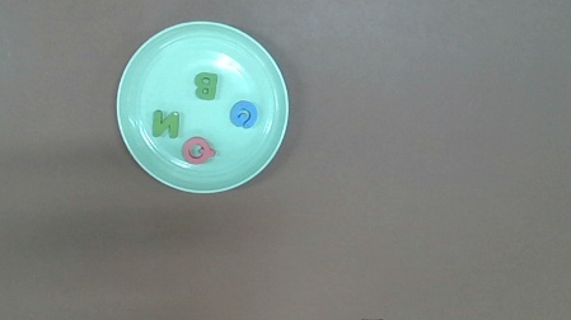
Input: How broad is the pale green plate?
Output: around 19.8 centimeters
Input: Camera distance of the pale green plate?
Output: around 57.6 centimeters
